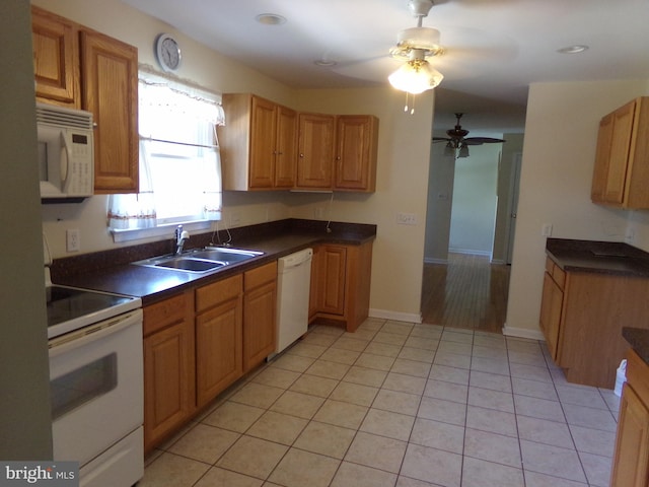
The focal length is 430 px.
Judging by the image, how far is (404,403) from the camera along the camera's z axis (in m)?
2.90

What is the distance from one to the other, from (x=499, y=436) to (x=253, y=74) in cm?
345

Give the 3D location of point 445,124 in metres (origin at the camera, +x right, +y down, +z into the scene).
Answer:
(1.97, -1.94, 7.02)

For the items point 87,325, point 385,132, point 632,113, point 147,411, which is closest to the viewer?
point 87,325

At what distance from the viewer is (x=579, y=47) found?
289 cm

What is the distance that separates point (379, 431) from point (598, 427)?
4.57 feet

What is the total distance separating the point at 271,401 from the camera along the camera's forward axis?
285cm

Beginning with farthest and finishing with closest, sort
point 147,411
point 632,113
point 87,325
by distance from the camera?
1. point 632,113
2. point 147,411
3. point 87,325

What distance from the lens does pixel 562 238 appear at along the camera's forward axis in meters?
4.05

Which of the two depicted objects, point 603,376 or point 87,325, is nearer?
point 87,325

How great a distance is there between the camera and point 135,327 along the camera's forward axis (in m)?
1.90

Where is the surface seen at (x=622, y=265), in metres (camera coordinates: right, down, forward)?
(2.28, 0.17, 3.30)

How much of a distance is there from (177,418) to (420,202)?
309 centimetres

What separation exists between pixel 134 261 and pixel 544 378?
313 cm

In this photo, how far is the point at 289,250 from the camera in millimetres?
3492

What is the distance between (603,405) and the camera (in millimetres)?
2998

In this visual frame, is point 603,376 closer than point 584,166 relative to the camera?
Yes

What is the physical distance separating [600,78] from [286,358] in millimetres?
3588

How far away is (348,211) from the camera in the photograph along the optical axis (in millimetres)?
4719

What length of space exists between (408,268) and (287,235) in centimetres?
132

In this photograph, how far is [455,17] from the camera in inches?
97.1

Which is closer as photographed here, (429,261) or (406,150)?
(406,150)

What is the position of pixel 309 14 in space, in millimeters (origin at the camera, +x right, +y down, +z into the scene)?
(-87, -1353, 2555)
